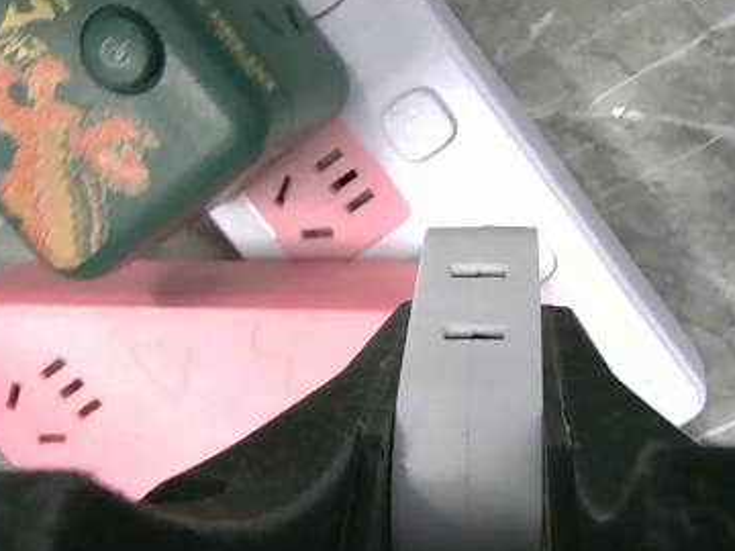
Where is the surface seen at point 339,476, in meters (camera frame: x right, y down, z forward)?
(-0.002, 0.018, 0.082)

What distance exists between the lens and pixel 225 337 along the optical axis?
0.211 meters

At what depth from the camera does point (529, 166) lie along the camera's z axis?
0.212m

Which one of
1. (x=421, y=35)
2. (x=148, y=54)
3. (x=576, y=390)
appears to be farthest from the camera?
(x=421, y=35)

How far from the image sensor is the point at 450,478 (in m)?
0.095

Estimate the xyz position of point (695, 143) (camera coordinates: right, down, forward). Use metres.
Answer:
(0.088, -0.035, 0.226)

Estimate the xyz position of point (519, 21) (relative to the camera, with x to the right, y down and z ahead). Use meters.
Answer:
(0.040, -0.067, 0.228)

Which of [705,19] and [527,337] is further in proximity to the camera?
[705,19]

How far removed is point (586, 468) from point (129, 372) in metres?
0.161

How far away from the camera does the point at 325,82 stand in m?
0.193

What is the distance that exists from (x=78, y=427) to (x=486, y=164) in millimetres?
116

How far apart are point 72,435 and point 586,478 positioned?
0.180 metres

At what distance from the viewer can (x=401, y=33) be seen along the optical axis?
0.208 metres

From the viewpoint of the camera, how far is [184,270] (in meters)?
0.228

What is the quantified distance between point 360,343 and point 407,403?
102 mm

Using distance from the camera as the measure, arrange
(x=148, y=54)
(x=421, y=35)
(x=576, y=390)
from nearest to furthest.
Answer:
(x=576, y=390)
(x=148, y=54)
(x=421, y=35)

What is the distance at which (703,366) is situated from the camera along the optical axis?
229 mm

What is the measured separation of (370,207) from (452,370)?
123mm

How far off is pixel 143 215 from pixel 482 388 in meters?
0.092

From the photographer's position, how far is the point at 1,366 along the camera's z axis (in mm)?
229

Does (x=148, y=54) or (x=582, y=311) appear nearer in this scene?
(x=148, y=54)

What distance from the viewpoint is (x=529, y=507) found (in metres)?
0.093

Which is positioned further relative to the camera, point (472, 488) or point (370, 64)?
point (370, 64)
